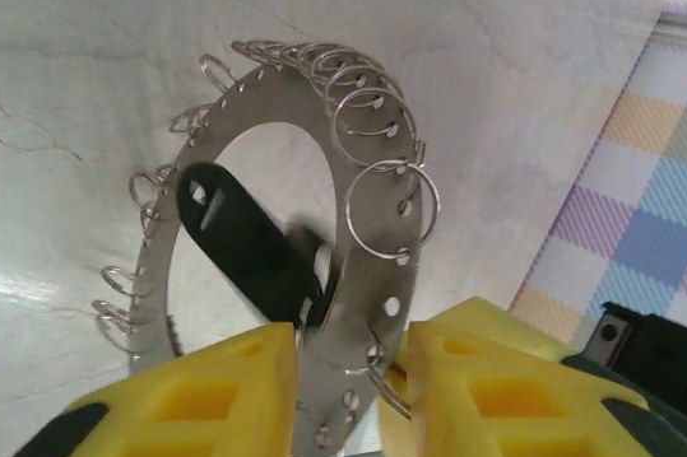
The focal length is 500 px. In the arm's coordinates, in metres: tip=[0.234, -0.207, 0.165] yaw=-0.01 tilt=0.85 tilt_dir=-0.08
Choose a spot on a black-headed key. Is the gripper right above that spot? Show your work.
Black-headed key: pixel (246, 248)
Going straight down, the gripper lands at: (38, 130)
Gap right in the picture ≈ 0.013 m
Gap up in the picture ≈ -0.011 m
Picture right, in the arm's axes = (cos(yaw), sin(yaw)) = (cos(-0.01), sin(-0.01)) = (1.000, -0.010)
Picture up, in the arm's axes = (-sin(yaw), cos(yaw)) = (0.010, 1.000)
Move = gap right × picture right + gap up × picture up = 0.013 × (1.000, -0.010) + (-0.011) × (0.010, 1.000) = (0.013, -0.011) m
New position = tip + move = (0.234, -0.207) + (0.013, -0.011) = (0.247, -0.218) m
Distance to move = √(0.013² + (-0.011)²) = 0.017 m
Lined up (within 0.02 m)? 0.017 < 0.02, so yes
